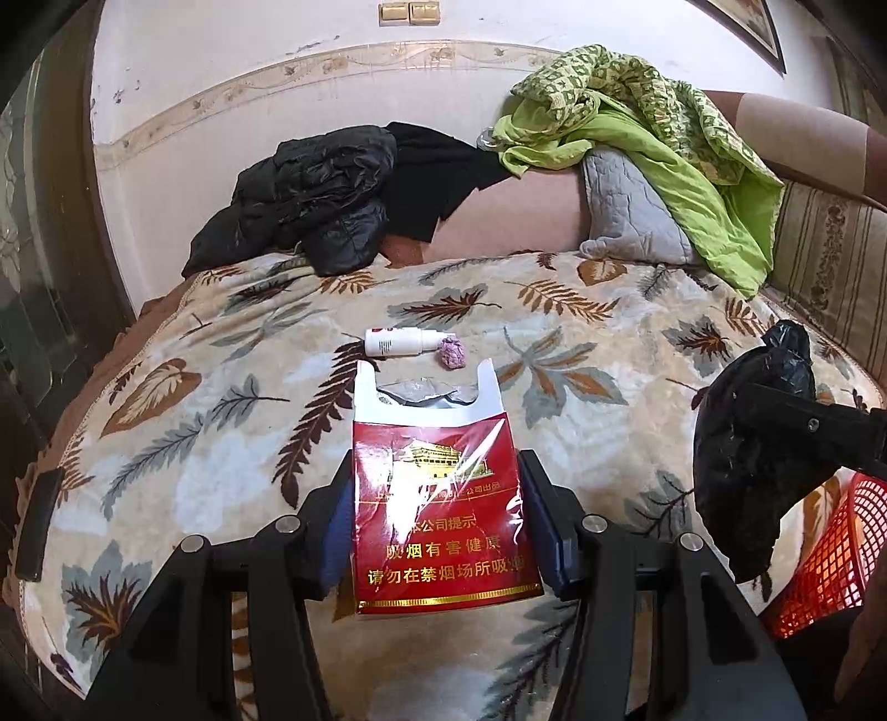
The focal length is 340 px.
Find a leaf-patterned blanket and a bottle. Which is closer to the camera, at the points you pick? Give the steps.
Leaf-patterned blanket: at (210, 426), depth ≈ 26.1 cm
Bottle: at (380, 341), depth ≈ 35.3 cm
Compare the depths: 26.1 < 35.3
Closer to the camera: leaf-patterned blanket
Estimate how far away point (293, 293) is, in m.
0.516
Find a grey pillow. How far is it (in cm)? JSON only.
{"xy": [632, 226], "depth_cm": 56.7}
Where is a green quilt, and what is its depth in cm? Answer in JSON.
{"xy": [589, 96], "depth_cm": 57.7}
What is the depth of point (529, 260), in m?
0.630
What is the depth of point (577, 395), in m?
0.302
